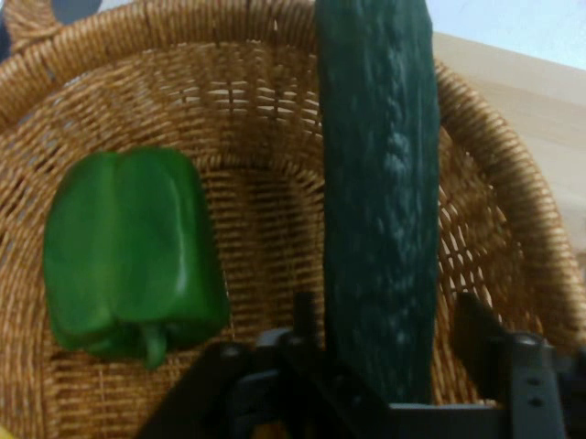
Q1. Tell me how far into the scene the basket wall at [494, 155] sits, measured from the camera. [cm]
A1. I'd estimate 19.8 cm.

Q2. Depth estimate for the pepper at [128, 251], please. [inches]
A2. Looks like 8.3 in.

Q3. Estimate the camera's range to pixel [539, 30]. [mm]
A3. Somewhere near 301 mm.

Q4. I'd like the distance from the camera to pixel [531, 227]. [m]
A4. Around 0.191 m.

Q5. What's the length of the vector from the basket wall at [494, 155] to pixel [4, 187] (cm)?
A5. Approximately 19.9 cm.

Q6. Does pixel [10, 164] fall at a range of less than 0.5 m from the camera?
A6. yes

